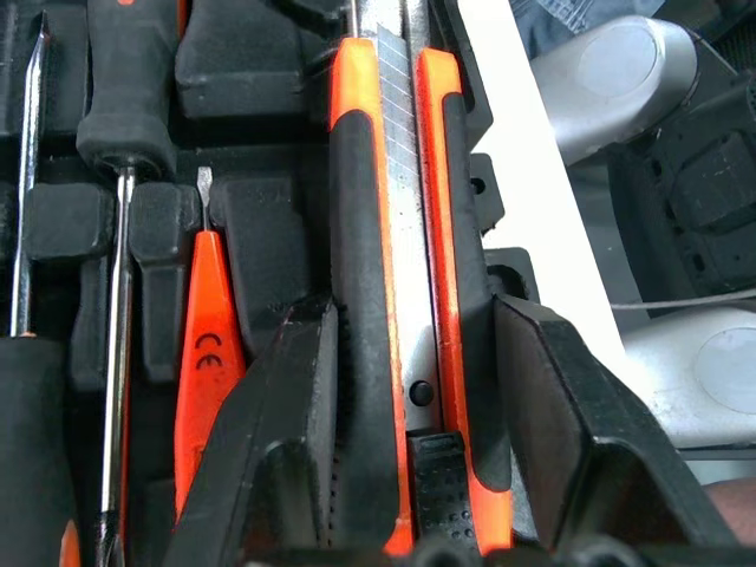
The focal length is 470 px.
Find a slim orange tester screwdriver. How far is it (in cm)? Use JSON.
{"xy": [203, 320], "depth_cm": 10.7}
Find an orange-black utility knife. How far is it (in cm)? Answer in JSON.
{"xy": [402, 236], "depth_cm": 11.4}
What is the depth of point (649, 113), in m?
0.336
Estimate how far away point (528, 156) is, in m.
0.160
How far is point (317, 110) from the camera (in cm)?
13.4
